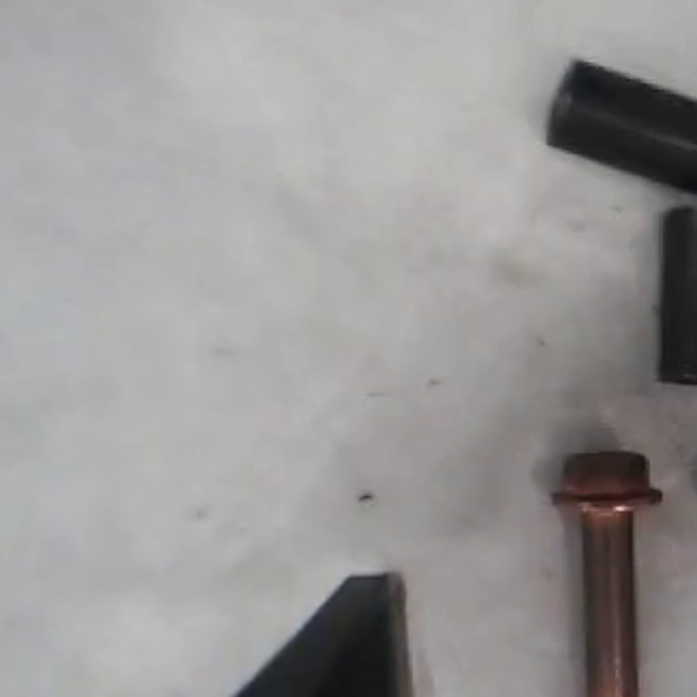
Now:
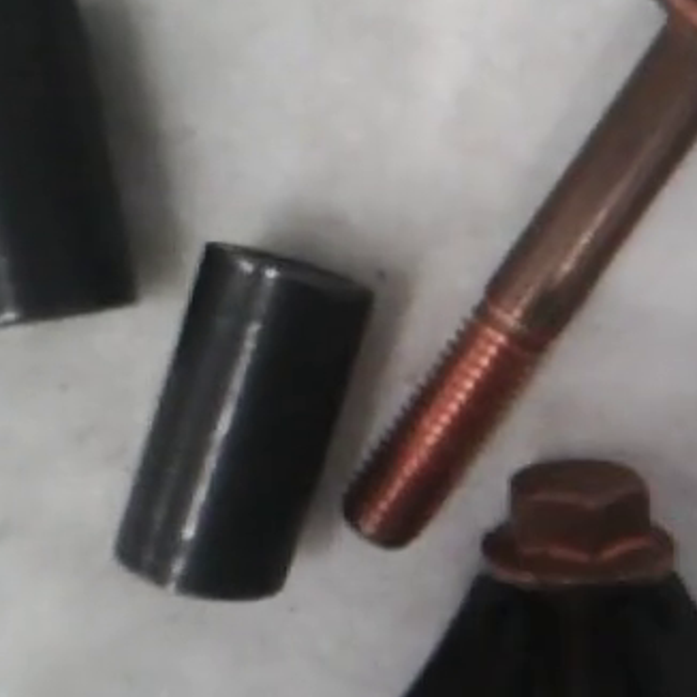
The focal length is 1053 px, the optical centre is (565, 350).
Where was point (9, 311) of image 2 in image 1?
out of view
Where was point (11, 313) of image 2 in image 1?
out of view
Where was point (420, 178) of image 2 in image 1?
out of view
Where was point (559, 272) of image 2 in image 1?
out of view
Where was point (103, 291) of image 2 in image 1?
out of view
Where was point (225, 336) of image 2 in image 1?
out of view
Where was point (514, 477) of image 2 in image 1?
out of view
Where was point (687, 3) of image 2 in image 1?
out of view
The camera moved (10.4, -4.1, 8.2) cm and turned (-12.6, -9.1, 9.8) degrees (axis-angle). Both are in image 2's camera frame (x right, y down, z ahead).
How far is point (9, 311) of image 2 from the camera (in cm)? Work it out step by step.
Same point in image 1: out of view, so can't triangulate
Depth ~ 9.7 cm
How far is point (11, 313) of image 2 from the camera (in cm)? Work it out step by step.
Same point in image 1: out of view, so can't triangulate
Depth ~ 9.7 cm
